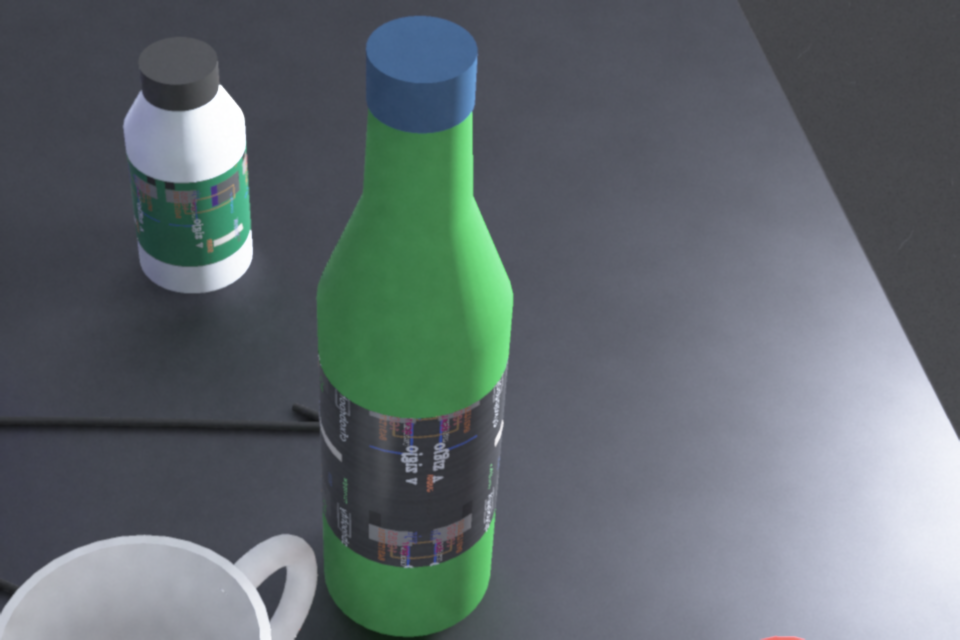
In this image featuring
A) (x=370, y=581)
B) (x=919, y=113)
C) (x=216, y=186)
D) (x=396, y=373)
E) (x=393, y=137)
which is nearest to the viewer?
(x=393, y=137)

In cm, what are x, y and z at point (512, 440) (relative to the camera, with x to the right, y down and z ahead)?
(1.3, 4.7, 68.5)

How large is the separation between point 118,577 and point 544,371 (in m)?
0.222

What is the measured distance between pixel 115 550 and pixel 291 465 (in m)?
0.139

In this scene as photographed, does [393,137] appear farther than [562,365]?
No

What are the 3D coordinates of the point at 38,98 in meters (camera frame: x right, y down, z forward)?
(-0.204, -0.103, 0.819)

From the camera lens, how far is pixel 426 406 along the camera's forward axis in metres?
0.534

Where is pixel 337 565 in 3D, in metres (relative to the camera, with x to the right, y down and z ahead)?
(-0.049, 0.085, 0.610)

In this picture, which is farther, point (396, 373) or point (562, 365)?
point (562, 365)

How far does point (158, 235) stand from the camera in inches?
28.11

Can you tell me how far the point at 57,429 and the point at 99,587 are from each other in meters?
0.143

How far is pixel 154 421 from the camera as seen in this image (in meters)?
0.679

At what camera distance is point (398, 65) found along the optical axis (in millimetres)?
471

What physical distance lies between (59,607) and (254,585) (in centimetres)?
6.0

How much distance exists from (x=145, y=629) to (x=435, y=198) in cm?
18.0

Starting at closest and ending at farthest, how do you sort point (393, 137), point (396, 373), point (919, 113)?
point (393, 137) → point (396, 373) → point (919, 113)

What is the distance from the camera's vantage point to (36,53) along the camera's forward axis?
0.843m

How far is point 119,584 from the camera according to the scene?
551 millimetres

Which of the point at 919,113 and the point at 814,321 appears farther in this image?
the point at 919,113

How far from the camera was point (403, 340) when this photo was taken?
517 mm

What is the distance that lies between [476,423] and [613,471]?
0.138 metres

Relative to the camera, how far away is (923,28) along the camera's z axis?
2.441 m

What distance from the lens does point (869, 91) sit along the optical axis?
91.92 inches
